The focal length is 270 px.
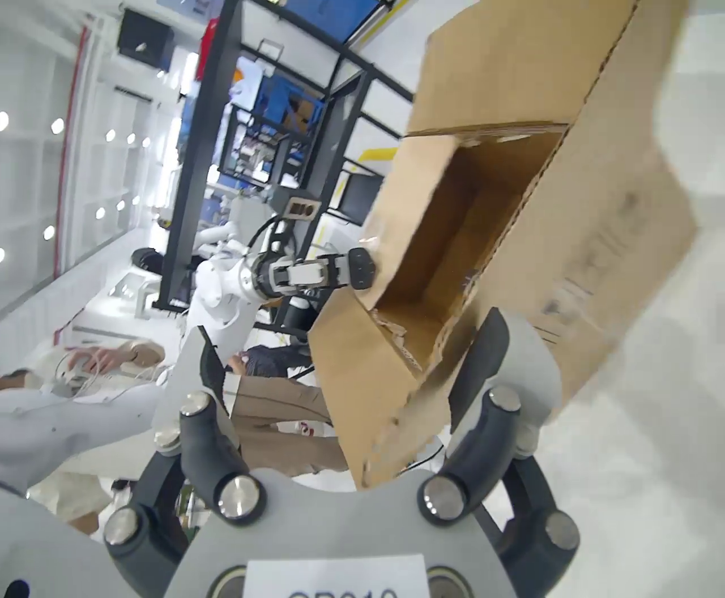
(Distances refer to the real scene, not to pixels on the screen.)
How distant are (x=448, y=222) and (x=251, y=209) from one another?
3.016m

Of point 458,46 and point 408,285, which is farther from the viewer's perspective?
point 408,285

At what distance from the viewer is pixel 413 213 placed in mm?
347

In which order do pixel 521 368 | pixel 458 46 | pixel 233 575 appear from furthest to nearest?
pixel 458 46 > pixel 521 368 > pixel 233 575

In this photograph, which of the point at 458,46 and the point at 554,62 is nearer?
the point at 554,62

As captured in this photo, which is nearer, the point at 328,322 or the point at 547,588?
the point at 547,588

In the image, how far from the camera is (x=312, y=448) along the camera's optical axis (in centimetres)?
90.0

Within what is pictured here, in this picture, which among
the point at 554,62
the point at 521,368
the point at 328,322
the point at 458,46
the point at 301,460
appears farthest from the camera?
the point at 301,460

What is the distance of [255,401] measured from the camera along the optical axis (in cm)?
86.0

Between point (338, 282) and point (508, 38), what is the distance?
323mm

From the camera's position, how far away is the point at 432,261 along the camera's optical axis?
0.502m

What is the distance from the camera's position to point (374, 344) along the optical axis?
0.335m

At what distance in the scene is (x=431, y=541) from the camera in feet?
0.175

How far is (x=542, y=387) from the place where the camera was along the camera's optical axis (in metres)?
0.075

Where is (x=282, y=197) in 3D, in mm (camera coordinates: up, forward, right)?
(132, 361, -97)

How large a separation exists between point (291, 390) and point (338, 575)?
92.2cm

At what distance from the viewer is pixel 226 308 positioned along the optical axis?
452 millimetres

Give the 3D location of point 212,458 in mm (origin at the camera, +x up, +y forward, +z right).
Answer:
(-40, 67, -36)

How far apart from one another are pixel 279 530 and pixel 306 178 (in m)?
1.026

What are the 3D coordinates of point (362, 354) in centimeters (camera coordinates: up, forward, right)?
(-7.3, 34.7, 0.8)

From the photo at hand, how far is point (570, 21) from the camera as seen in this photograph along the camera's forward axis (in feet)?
0.565

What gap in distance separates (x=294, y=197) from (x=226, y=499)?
356 millimetres

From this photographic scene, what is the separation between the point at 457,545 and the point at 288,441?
0.945 m
